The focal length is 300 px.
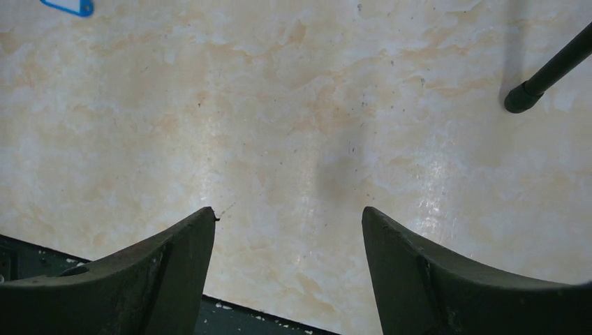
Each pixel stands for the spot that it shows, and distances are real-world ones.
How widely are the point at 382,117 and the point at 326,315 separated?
19.7 cm

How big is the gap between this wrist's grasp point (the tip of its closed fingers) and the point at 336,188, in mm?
137

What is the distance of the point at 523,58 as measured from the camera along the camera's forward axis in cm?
23.5

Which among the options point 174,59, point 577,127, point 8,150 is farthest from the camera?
point 8,150

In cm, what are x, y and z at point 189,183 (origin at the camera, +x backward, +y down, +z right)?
(-31.5, 1.5, -11.1)

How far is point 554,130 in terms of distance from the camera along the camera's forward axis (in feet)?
0.770

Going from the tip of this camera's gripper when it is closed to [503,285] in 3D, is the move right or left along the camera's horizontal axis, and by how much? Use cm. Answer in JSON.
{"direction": "right", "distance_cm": 4.1}

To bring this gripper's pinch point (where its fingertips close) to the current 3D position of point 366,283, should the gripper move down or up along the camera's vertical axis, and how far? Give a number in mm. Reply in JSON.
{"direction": "down", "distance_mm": 87}

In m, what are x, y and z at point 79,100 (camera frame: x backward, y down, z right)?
(-0.338, -0.078, -0.246)

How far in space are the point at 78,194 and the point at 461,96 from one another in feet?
1.365

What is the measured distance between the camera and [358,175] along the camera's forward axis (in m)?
0.274

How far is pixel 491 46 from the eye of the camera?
23.9 cm

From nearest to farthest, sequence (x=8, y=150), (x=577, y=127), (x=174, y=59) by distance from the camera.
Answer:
(x=577, y=127)
(x=174, y=59)
(x=8, y=150)

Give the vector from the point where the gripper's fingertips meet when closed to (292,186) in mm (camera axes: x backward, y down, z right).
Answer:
(-140, -4, 0)

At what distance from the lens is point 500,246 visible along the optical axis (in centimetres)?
25.2

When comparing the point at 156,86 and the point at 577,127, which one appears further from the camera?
the point at 156,86

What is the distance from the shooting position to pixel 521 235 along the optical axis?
24.8cm

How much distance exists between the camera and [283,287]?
0.302m

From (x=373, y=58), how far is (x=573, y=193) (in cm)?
19.3

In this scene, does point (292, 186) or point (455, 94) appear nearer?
point (455, 94)

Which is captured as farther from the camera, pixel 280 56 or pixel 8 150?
pixel 8 150

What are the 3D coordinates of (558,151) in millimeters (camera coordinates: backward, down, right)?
(-236, -15, 207)

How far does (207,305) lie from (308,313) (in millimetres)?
111

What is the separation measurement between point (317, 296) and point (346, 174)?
0.407 ft

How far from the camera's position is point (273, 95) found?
28.5cm

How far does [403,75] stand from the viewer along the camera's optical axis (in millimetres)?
257

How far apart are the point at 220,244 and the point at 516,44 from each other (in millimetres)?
318
